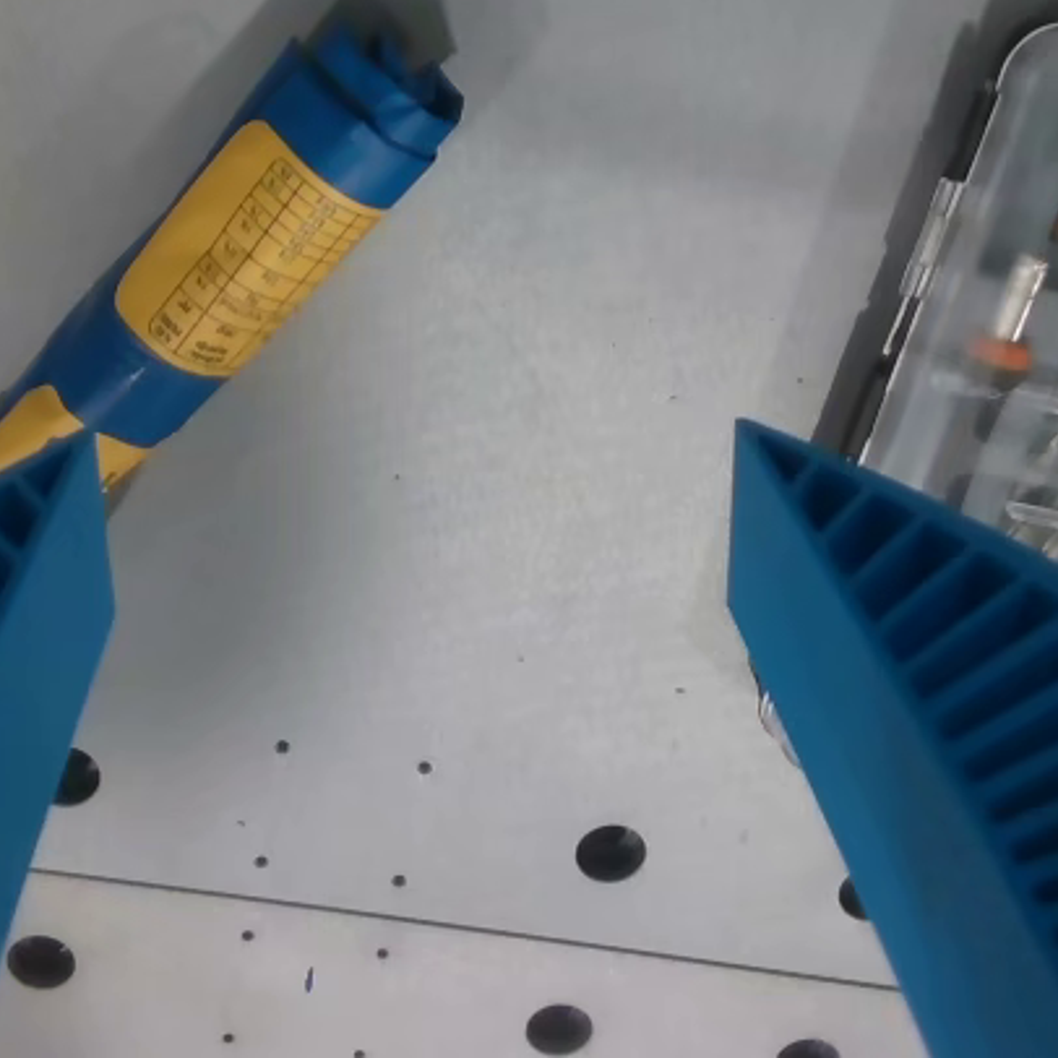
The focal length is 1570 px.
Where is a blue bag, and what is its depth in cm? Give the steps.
Position in the image: (233, 254)
Opposite edges: (123, 260), (242, 366)
Apparent span = √((242 - 123)² + (366 - 260)²) = 159 px
Physical span ≈ 3.1 cm
Depth = focal length · physical span / apparent span = 1570 · 3.1 / 159 = 30.6 cm
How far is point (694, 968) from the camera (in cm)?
43.1
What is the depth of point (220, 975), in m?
0.43
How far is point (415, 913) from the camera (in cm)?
42.2
